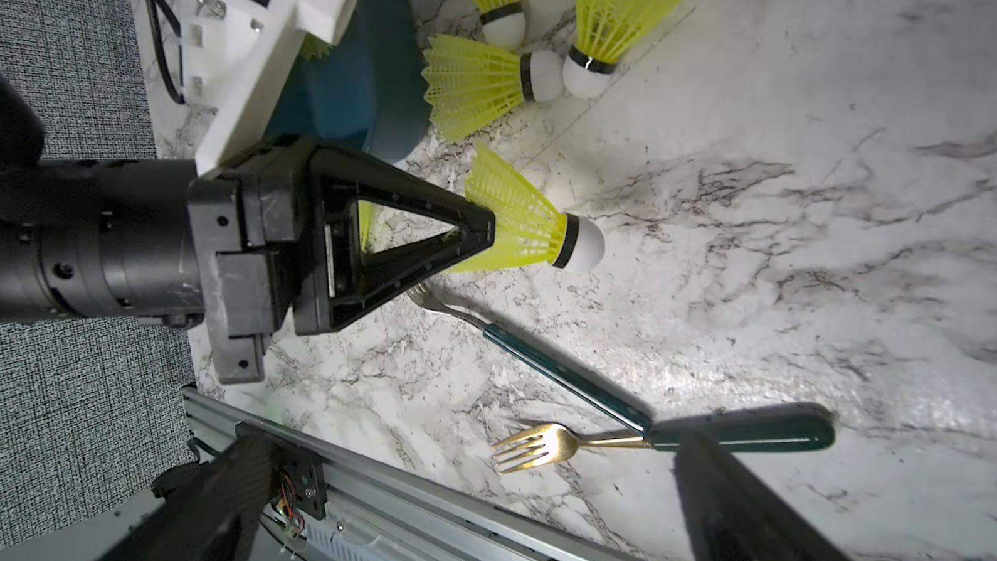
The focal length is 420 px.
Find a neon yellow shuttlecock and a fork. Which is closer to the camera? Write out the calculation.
Neon yellow shuttlecock: at (481, 81), depth ≈ 24.8 cm
Fork: at (557, 371), depth ≈ 27.4 cm
Depths: 24.8 < 27.4
Closer to the camera: neon yellow shuttlecock
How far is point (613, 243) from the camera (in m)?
0.251
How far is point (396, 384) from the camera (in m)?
0.387
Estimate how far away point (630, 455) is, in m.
0.259
